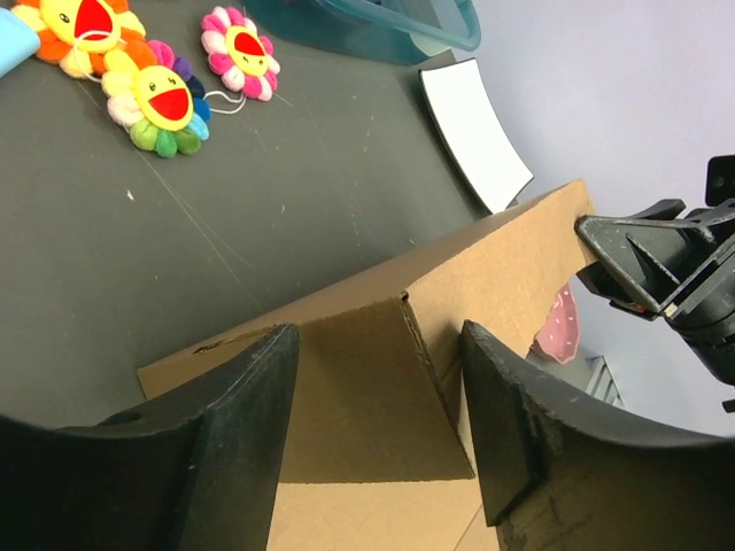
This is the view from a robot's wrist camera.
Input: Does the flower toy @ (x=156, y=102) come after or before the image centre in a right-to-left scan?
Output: After
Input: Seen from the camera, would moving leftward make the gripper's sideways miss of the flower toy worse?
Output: No
